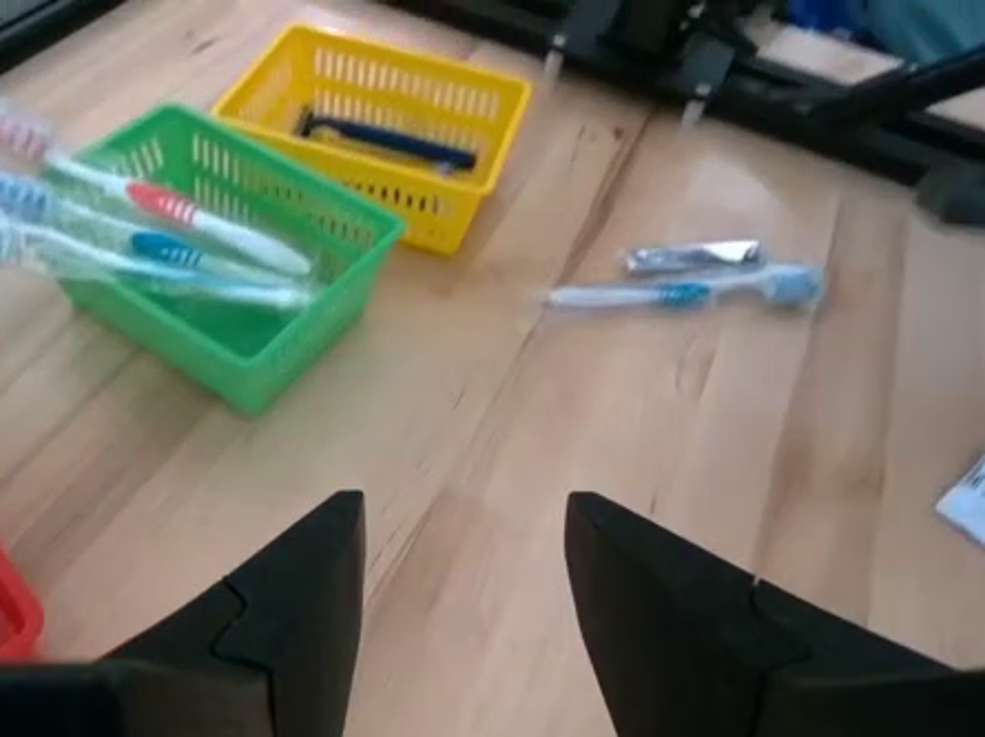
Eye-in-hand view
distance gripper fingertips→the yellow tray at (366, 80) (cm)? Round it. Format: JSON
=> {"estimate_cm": 40}
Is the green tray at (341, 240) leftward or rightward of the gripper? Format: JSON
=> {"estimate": "left"}
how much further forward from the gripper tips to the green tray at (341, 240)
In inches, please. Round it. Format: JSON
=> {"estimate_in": 11}
